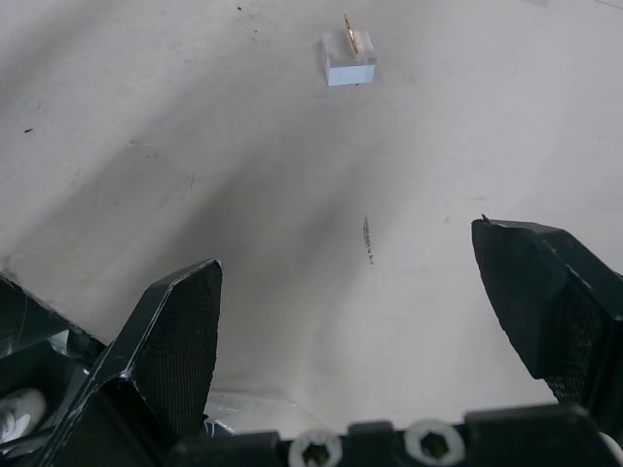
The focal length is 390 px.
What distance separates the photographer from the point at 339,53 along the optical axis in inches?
9.92

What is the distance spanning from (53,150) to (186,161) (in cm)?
7.0

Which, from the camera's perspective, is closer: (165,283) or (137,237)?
(165,283)

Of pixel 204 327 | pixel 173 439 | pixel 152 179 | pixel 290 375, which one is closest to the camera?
pixel 173 439

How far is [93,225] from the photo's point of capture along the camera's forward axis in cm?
18.5

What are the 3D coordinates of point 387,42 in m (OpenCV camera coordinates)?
(0.056, -0.131, 0.263)

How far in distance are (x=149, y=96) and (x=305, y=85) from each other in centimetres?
9.4

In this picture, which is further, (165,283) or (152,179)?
(152,179)

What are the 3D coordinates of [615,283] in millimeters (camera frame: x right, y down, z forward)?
(51, 8, 62)

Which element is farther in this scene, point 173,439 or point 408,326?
point 408,326

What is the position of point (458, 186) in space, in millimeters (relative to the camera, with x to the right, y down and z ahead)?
(85, -26, 212)

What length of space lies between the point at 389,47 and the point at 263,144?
121mm

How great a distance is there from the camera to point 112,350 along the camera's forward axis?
6.2cm

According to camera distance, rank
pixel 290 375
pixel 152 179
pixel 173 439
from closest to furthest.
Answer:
1. pixel 173 439
2. pixel 290 375
3. pixel 152 179

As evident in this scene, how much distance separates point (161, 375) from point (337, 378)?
0.356ft

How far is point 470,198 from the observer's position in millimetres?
209

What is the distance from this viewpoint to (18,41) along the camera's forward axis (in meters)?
0.234

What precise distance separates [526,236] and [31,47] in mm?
289

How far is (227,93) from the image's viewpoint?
9.11 inches

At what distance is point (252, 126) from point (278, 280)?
0.095m

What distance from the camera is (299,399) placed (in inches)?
6.14

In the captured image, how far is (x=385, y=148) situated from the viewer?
0.220 metres

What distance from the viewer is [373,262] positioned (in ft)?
0.613
